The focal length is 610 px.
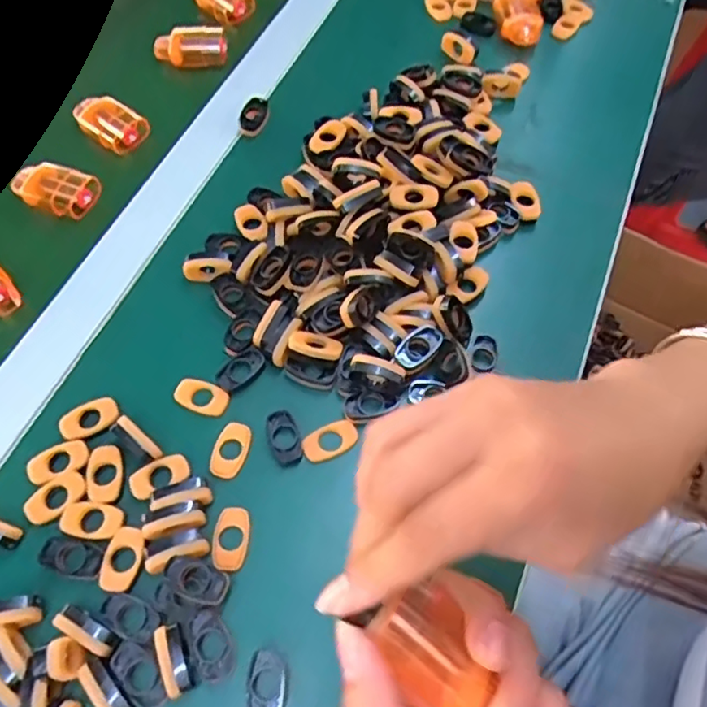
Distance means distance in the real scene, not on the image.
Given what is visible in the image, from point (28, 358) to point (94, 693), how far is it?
0.205 metres

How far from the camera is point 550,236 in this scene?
62.0 cm

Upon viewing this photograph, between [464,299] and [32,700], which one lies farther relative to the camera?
[464,299]

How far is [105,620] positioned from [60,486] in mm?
80

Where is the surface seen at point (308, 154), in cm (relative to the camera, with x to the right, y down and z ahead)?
(-3.4, -14.8, 45.7)

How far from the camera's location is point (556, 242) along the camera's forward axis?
2.044ft

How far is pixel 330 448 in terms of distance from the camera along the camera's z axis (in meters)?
0.359

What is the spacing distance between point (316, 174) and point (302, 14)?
0.702 feet

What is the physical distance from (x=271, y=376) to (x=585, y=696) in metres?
0.280

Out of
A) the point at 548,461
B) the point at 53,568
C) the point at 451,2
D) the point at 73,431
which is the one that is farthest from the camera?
the point at 451,2

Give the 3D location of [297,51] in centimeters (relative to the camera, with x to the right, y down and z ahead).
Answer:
(-4.8, -25.8, 52.3)

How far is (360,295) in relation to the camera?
0.384m

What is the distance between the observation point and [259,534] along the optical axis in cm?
33.8

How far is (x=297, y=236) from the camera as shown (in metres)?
0.415

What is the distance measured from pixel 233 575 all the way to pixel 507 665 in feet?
0.541

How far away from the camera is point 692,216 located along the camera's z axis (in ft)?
3.909

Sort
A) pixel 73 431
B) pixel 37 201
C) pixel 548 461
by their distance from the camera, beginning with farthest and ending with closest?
pixel 37 201 > pixel 73 431 > pixel 548 461

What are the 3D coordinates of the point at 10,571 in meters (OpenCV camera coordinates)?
(-0.182, 0.116, 0.325)

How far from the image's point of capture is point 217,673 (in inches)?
11.86

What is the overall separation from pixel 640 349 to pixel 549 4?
727 mm

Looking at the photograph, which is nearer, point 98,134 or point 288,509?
point 288,509

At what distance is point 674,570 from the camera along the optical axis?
233 millimetres
